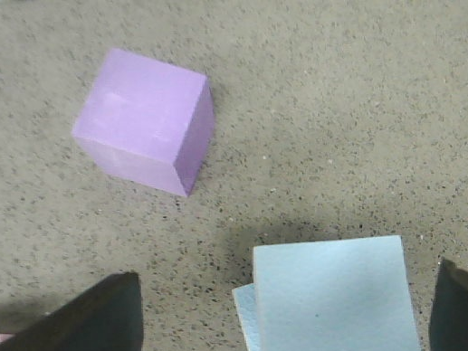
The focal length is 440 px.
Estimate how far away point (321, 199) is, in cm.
31.0
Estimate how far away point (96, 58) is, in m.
0.329
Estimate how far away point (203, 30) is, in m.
0.345
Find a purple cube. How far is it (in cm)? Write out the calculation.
Position in the image: (144, 126)
Edge pixels: (86, 102), (208, 140)
Size in the image = √((208 - 86)² + (140 - 102)²) = 128 px
Physical size ≈ 8.0 cm
Depth = focal length × physical size / size in the image = 440 × 8.0 / 128 = 27.5 cm
